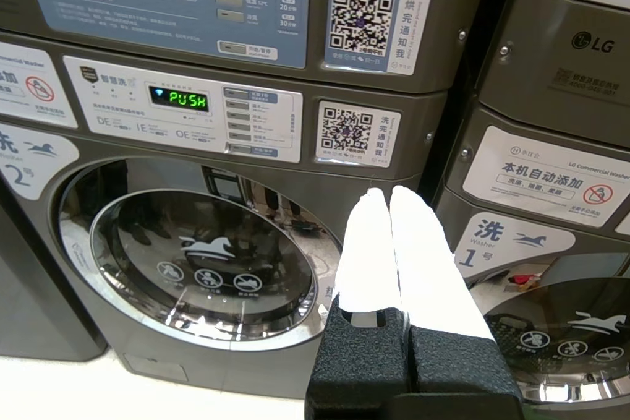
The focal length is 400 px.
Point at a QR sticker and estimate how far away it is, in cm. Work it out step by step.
Location: (357, 128)
Endpoints: (318, 130), (394, 139)
Span in the image = sqrt((394 - 318)^2 + (139 - 130)^2) = 77 px
Real span ≈ 9.7 cm
Depth = focal length * real span / span in the image = 400 * 9.7 / 77 = 50.4 cm
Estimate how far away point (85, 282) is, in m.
0.814
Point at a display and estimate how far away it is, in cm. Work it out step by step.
Location: (182, 99)
Endpoints: (150, 94), (207, 103)
Span in the image = sqrt((207 - 150)^2 + (103 - 94)^2) = 58 px
Real span ≈ 6.9 cm
Depth = focal length * real span / span in the image = 400 * 6.9 / 58 = 47.6 cm
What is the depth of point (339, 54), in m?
0.438
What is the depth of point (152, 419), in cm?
108.4
